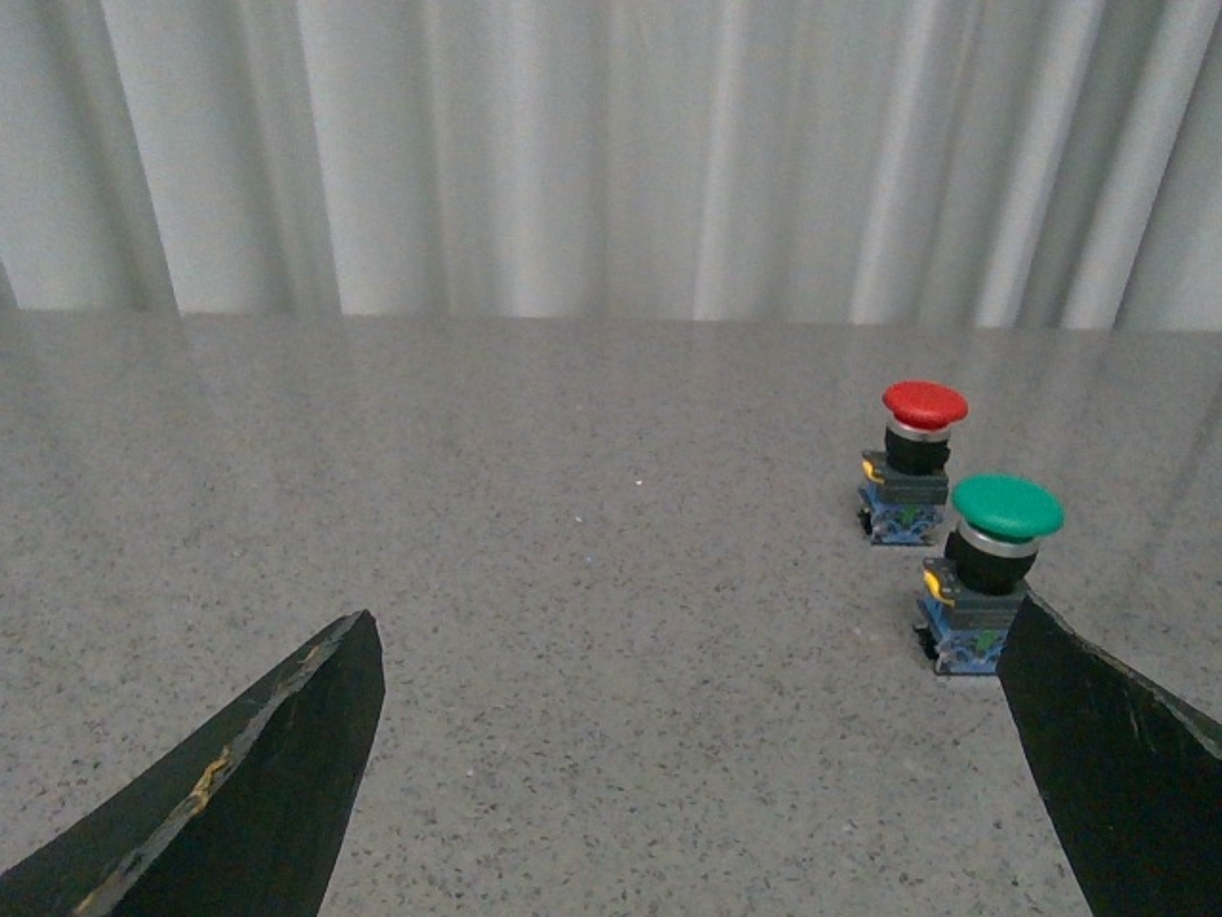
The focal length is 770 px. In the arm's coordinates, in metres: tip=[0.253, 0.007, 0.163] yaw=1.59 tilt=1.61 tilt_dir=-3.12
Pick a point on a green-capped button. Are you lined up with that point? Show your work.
Green-capped button: pixel (1009, 507)
Going straight down, the gripper lands: below the image
Error right in the image: about 0.136 m
Error up in the image: about 0.154 m
Image right, in the arm's axes = (cos(yaw), sin(yaw)) = (cos(1.59), sin(1.59)) = (-0.019, 1.000)
Image up, in the arm's axes = (-sin(yaw), cos(yaw)) = (-1.000, -0.019)
Move = error right * image right + error up * image up = 0.136 * (-0.019, 1.000) + 0.154 * (-1.000, -0.019) = (-0.157, 0.133) m
Goal = tip + move = (0.253, 0.007) + (-0.157, 0.133) = (0.096, 0.140) m
Length of the move = sqrt((-0.157)^2 + 0.133^2) = 0.206 m
Lined up (within 0.02 m)? 0.206 >= 0.02, so no
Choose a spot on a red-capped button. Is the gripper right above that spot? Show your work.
Red-capped button: pixel (927, 405)
Going straight down, the gripper lands: below the image
Error right in the image: about 0.138 m
Error up in the image: about 0.242 m
Image right, in the arm's axes = (cos(yaw), sin(yaw)) = (cos(1.59), sin(1.59)) = (-0.019, 1.000)
Image up, in the arm's axes = (-sin(yaw), cos(yaw)) = (-1.000, -0.019)
Move = error right * image right + error up * image up = 0.138 * (-0.019, 1.000) + 0.242 * (-1.000, -0.019) = (-0.245, 0.133) m
Goal = tip + move = (0.253, 0.007) + (-0.245, 0.133) = (0.008, 0.140) m
Length of the move = sqrt((-0.245)^2 + 0.133^2) = 0.279 m
Lined up (within 0.02 m)? 0.279 >= 0.02, so no
